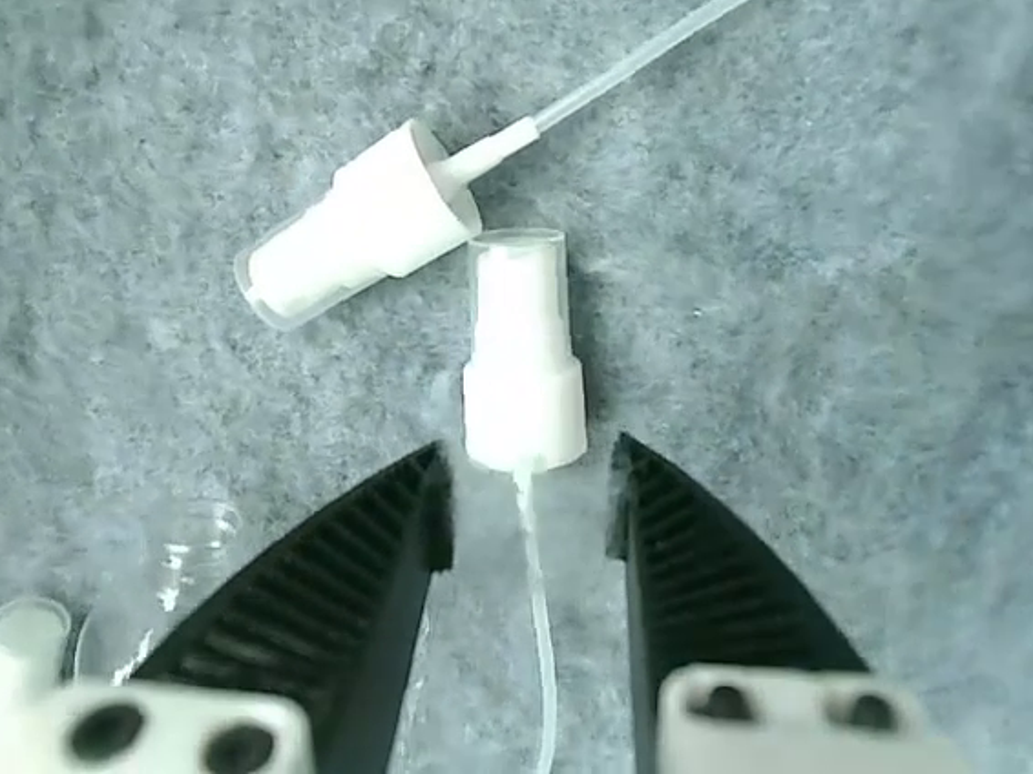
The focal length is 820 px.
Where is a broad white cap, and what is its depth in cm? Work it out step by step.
Pixel: (522, 373)
Edge pixels: (513, 231), (527, 468)
Apparent size = sqrt((527 - 513)**2 + (468 - 231)**2) = 237 px
Real size ~ 4.2 cm
Depth = focal length * real size / apparent size = 820 * 4.2 / 237 = 14.5 cm
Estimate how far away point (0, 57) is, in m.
0.160
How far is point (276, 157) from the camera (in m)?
0.157
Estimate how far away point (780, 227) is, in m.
0.145
